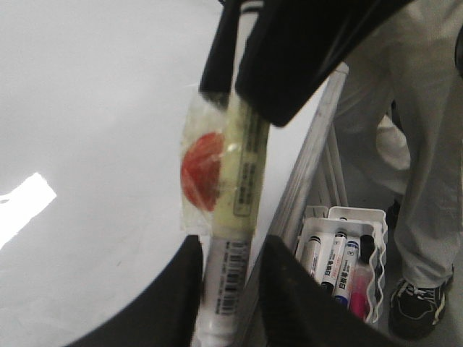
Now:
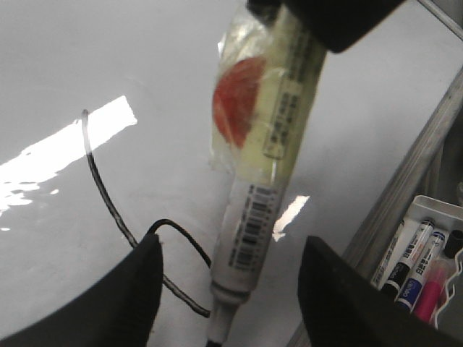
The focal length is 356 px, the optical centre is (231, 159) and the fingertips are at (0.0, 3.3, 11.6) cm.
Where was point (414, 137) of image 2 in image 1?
[293, 161]
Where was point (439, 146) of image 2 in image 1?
[318, 163]
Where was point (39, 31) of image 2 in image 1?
out of view
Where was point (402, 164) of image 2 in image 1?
[286, 190]
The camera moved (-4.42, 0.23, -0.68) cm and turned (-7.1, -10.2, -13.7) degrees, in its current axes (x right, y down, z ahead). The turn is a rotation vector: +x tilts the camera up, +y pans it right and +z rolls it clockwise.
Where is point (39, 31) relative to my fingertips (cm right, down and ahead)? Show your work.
Match in image 1: out of view, so can't triangulate
Depth by eye ≈ 21.3 cm
Right of the camera = (x − centre x) × depth / focal length = (39 − 231) × 21.3 / 356 = -11.5 cm
Down from the camera = (y − centre y) × depth / focal length = (31 − 159) × 21.3 / 356 = -7.7 cm
Offset = (right, down, depth) − fingertips = (-11.5, -7.7, 21.3) − (0.0, 3.3, 11.6) = (-11.5, -11.0, 9.7) cm
If I closed now, would that point be between the fingertips? no
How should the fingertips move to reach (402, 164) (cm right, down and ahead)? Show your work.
Match in image 1: (286, 190)
Lens distortion: small
With the camera's turn undone = (286, 190) rotated by (7.1, 10.2, 13.7) degrees = (348, 167)
Parallax in x = 348 − 402 = -54 px
Pixels from centre = 348 − 231 = 117 px
Depth = (focal length × move right − pixels from centre × move ahead) / parallax = (356 × (-4.42) − 117 × (-0.68)) / (-54) = (-1573.52 − (-79.56)) / (-54) = -1493.96 / (-54) = 27.7 cm
Right of the camera ≈ 13.1 cm
Down from the camera ≈ 0.4 cm
Offset = (right, down, depth) − fingertips = (13.1, 0.4, 27.7) − (0.0, 3.3, 11.6) = (13.1, -2.9, 16.1) cm
If I closed now, would that point be between the fingertips? no
